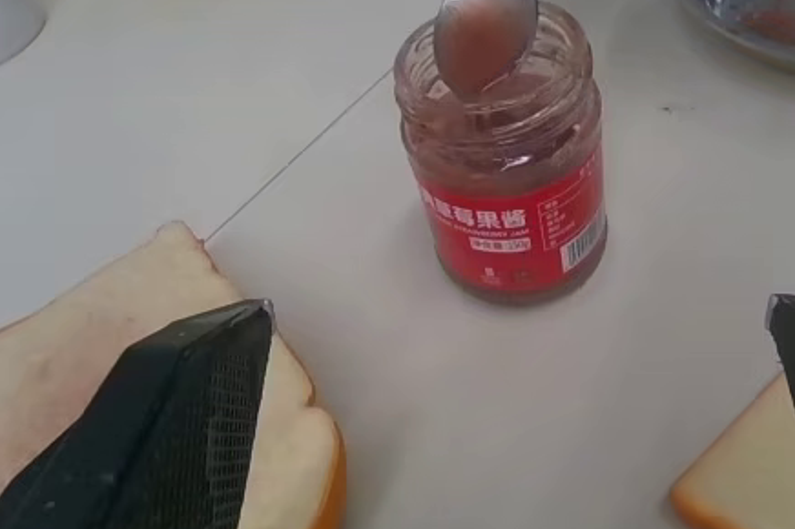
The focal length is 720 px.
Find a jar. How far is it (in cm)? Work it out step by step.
Pixel: (505, 163)
Edge pixels: (413, 174), (600, 142)
Size in the image = √((600 - 413)² + (174 - 142)²) = 190 px
Actual size ≈ 5.4 cm
Depth = focal length × actual size / size in the image = 720 × 5.4 / 190 = 20.5 cm
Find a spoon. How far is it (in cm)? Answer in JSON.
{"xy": [485, 24], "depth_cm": 18.1}
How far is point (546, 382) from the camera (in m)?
0.221
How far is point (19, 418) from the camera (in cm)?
20.0
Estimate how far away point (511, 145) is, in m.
0.189
